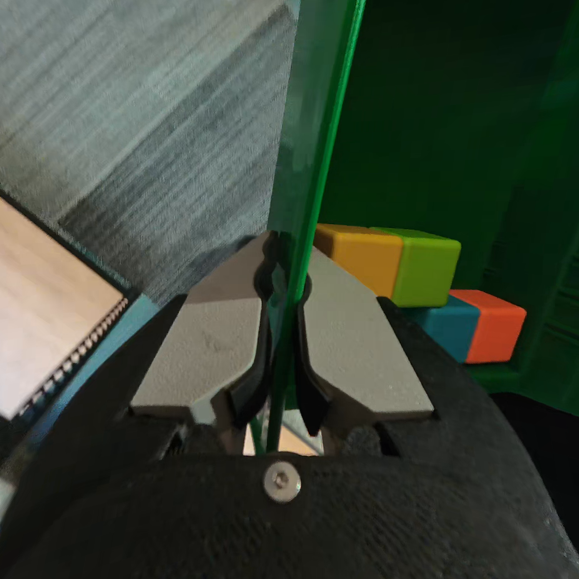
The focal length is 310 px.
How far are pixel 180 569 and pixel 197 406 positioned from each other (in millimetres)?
26

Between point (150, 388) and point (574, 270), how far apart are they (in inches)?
9.76

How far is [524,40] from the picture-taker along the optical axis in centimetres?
18.3

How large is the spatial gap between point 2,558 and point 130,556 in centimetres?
2.1

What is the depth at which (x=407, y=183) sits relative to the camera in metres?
0.20

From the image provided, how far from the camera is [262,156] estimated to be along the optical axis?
0.94 m

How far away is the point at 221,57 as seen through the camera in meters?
0.84

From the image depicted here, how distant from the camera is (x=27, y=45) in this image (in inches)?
28.84

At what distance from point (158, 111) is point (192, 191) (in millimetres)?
236

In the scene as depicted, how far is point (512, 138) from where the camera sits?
0.21m

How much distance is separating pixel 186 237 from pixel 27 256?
40.2cm

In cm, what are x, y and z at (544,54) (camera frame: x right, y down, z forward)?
(16.3, -15.1, 18.8)

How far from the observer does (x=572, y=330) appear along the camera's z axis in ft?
0.66

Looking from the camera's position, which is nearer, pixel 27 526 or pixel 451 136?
pixel 27 526

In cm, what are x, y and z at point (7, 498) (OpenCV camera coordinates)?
(-47.3, 34.5, 54.3)

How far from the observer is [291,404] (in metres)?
0.16

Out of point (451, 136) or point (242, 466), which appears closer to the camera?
point (242, 466)

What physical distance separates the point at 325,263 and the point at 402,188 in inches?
4.85

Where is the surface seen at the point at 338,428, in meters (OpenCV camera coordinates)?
(0.011, 0.031, 0.073)

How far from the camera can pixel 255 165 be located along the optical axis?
94.5cm

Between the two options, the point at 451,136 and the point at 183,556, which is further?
the point at 451,136
